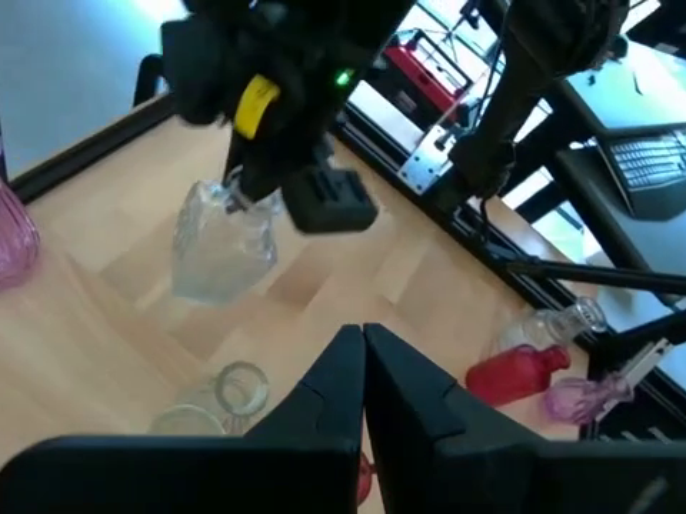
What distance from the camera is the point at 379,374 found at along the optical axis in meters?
0.083

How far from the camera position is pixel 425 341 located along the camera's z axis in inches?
24.11

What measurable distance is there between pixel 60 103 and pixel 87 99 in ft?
0.290

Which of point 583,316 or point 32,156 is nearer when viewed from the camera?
point 583,316

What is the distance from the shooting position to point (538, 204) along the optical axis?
108.2 centimetres

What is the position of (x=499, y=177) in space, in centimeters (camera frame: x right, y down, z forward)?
(21.0, -10.7, 63.7)

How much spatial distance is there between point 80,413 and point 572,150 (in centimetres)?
95.9

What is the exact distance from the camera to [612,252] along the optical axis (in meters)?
0.886

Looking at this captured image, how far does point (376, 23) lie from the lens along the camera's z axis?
0.239 meters

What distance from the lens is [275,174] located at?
0.278 meters

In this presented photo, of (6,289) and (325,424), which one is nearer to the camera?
(325,424)

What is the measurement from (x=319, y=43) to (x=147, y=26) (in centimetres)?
194.0

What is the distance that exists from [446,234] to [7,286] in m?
0.584

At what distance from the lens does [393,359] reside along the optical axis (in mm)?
86

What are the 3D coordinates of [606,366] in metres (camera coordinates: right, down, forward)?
(0.415, 0.173, 0.750)

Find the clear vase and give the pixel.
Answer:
(223, 244)

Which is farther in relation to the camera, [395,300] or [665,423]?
[665,423]

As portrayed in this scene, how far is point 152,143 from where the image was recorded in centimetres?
55.3
